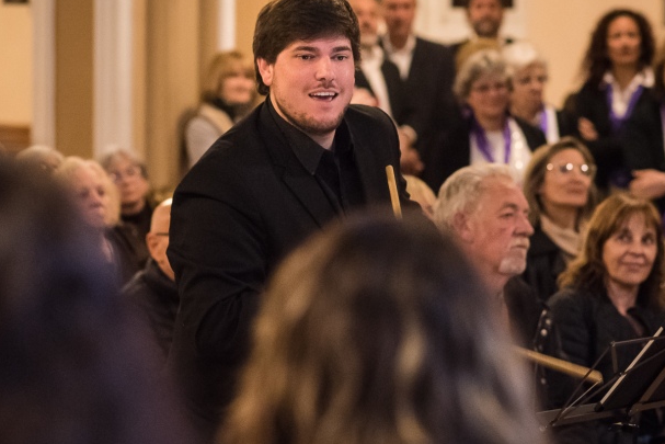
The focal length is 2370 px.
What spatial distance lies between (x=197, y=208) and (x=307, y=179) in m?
0.25

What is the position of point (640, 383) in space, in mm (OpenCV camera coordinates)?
(759, 397, 5862)

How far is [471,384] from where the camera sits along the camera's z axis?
6.77ft

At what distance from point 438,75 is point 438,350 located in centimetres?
1020

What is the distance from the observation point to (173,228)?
4854 mm

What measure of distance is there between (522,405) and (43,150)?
712 cm

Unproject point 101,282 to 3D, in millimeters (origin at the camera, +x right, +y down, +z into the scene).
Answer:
(-168, 44, 1722)

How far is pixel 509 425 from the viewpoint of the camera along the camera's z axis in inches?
82.1

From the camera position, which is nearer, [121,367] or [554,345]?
[121,367]

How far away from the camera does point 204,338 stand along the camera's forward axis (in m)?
4.66

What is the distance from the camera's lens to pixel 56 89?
13122 mm

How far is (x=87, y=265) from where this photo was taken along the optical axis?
1.70 meters

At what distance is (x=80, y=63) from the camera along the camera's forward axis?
13.1 metres

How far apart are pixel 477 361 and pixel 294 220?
9.01 feet

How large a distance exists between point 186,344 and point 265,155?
43cm

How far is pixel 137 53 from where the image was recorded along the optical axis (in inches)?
537

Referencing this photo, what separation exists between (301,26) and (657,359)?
4.73 ft

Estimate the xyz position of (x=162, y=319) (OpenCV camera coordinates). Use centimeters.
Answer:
(-58, 33, 809)

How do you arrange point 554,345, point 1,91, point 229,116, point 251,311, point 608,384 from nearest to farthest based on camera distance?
point 251,311 < point 608,384 < point 554,345 < point 229,116 < point 1,91

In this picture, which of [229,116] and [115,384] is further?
[229,116]

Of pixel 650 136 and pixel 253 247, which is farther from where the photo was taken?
pixel 650 136

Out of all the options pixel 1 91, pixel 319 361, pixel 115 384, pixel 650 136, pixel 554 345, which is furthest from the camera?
pixel 1 91

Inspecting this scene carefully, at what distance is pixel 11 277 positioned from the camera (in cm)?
164
